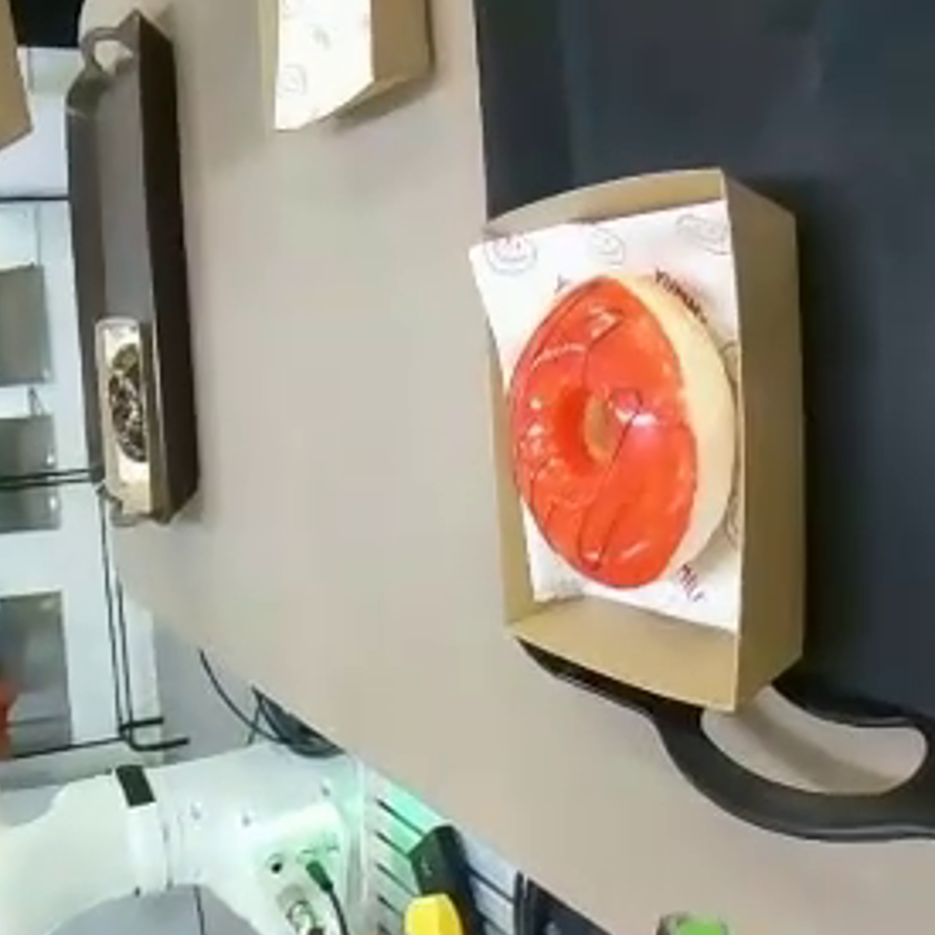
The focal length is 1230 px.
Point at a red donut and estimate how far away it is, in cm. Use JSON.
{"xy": [620, 406], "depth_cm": 34.9}
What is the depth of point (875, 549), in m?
0.303
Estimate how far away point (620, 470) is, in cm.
35.3
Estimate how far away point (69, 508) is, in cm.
423.0
